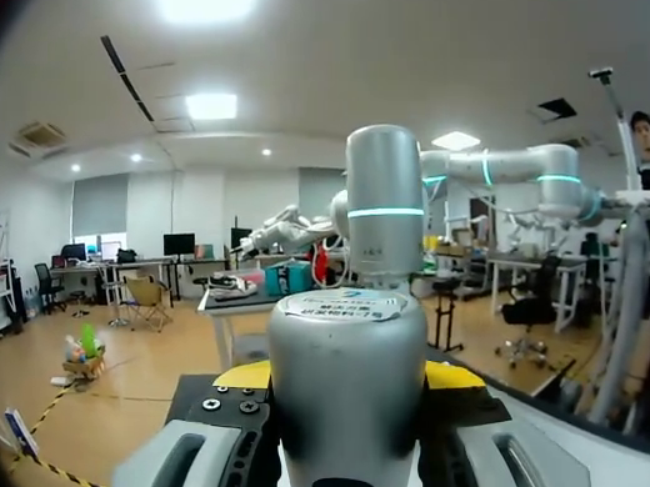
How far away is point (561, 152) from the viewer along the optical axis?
0.408 meters

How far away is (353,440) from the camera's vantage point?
2.45 inches

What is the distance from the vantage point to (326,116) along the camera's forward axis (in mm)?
3228

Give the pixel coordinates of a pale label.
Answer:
(345, 304)

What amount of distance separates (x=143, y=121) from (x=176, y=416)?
3.577 m

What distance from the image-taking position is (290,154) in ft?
14.631

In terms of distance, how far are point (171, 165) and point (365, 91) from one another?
3.720 m

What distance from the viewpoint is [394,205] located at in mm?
301

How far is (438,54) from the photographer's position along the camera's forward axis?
1.712 m

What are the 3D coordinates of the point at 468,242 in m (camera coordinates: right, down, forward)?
(2.286, -0.020, 3.813)

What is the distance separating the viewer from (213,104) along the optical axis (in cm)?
254.9

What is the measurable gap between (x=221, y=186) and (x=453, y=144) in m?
4.179

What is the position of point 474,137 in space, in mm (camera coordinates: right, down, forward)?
(2284, -1688, 3425)

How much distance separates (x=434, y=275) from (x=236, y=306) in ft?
5.273

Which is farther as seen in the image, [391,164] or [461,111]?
[461,111]

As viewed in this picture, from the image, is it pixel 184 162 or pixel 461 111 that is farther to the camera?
pixel 184 162

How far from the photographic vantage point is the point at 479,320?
277.7cm

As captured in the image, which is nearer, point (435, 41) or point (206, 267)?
point (435, 41)
